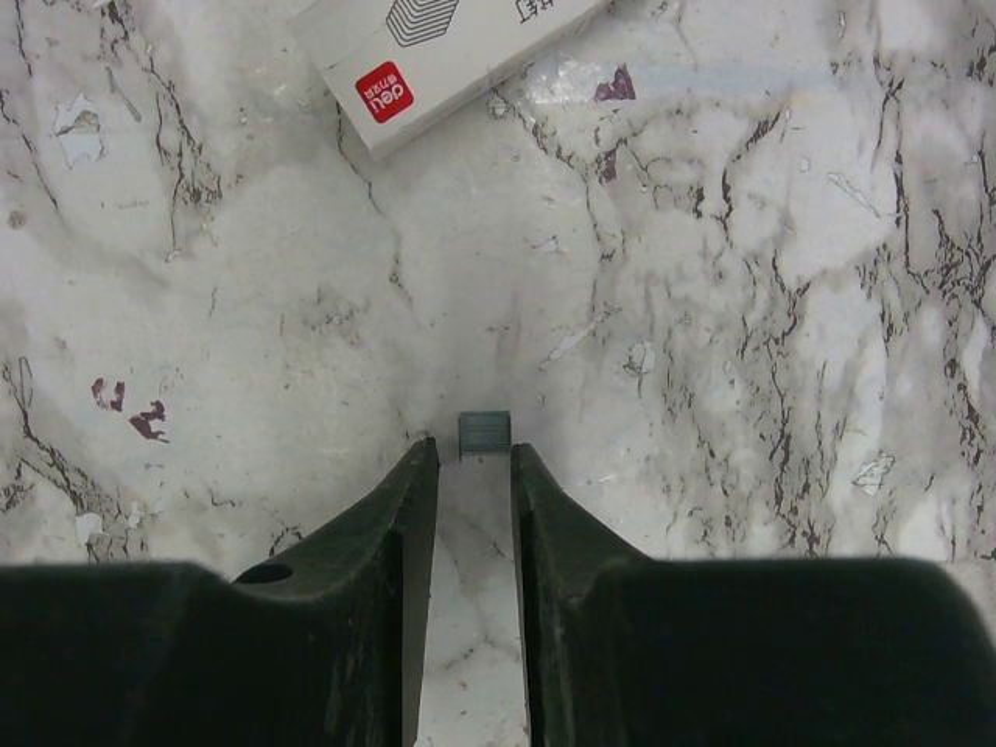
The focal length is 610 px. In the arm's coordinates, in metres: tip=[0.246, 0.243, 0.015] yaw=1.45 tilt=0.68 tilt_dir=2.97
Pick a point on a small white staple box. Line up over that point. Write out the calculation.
Small white staple box: pixel (402, 63)
Where the gripper would land: (479, 453)
Offset right in the image: about -0.012 m
Offset up in the image: about 0.084 m
Image right, in the arm's axes = (cos(yaw), sin(yaw)) = (cos(1.45), sin(1.45)) = (0.121, 0.993)
Image up, in the arm's axes = (-sin(yaw), cos(yaw)) = (-0.993, 0.121)
Move = offset right * image right + offset up * image up = -0.012 * (0.121, 0.993) + 0.084 * (-0.993, 0.121) = (-0.085, -0.002) m
Goal = tip + move = (0.246, 0.243) + (-0.085, -0.002) = (0.161, 0.241) m
Length of the move = sqrt((-0.085)^2 + (-0.002)^2) = 0.085 m
Lined up before the move (within 0.02 m)? 0.085 >= 0.02, so no
